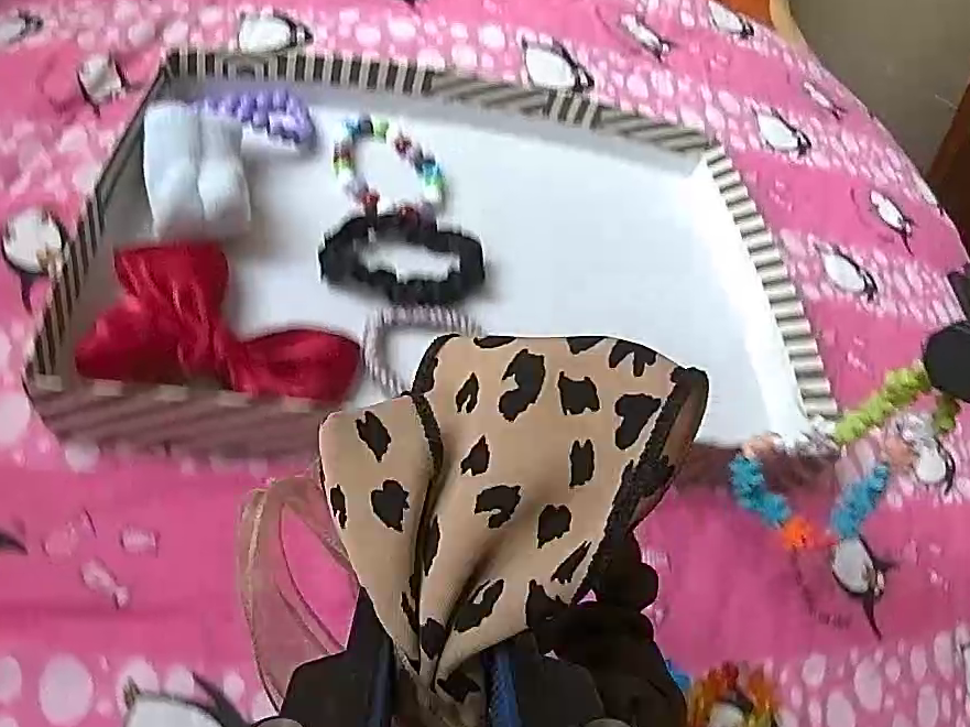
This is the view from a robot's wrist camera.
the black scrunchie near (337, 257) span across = 0.071 m
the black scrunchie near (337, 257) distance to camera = 0.280 m
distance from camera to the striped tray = 0.214 m
